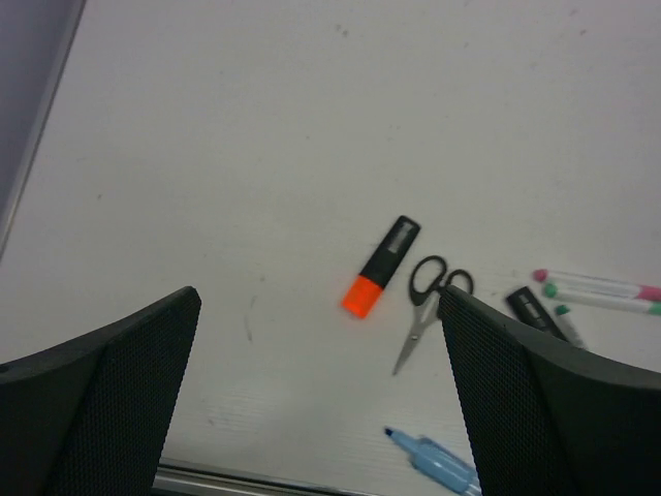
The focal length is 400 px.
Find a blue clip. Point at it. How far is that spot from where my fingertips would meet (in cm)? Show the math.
Where the fingertips would meet: pixel (314, 317), depth ≈ 14.8 cm
Blue clip: pixel (439, 463), depth ≈ 33.5 cm
Forward = object depth - fingertip depth = 33.5 - 14.8 = 18.7 cm
Right of the fingertips ≈ 9.4 cm
Down from the fingertips ≈ 15.3 cm
Total distance = √(forward² + right² + down²) = √(18.7² + 9.4² + 15.3²) = 25.9 cm
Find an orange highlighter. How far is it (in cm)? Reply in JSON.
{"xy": [380, 267], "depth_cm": 37.0}
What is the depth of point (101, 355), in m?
0.09
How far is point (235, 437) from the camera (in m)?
0.35
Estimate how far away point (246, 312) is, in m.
0.38
